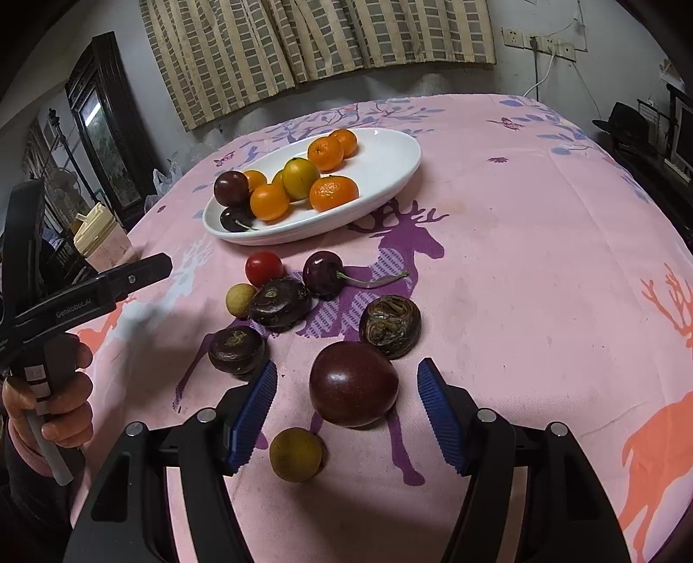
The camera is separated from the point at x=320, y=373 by 11.3 cm.
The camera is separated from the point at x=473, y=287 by 15.8 cm.
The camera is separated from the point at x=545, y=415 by 9.5 cm.
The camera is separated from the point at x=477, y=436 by 6.6 cm.
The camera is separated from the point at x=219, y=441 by 6.6 cm.
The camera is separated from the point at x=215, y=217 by 27.0 cm.
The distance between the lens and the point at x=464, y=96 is 45.4 cm.
